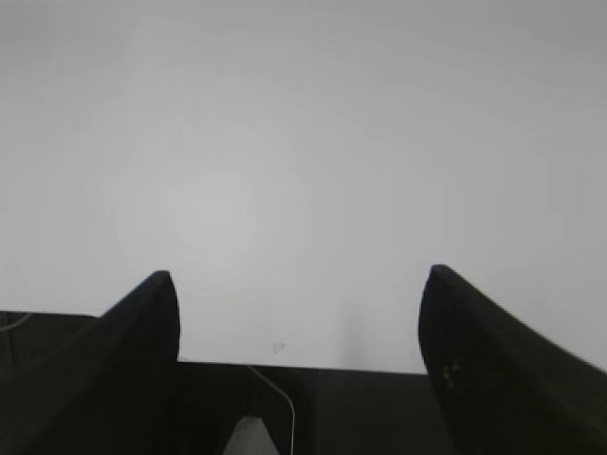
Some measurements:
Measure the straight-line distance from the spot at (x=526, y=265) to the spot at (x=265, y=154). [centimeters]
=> 17.9 centimeters
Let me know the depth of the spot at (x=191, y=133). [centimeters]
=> 31.5 centimeters
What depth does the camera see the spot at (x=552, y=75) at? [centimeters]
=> 31.0 centimeters
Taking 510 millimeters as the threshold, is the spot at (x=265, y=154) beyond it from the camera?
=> no
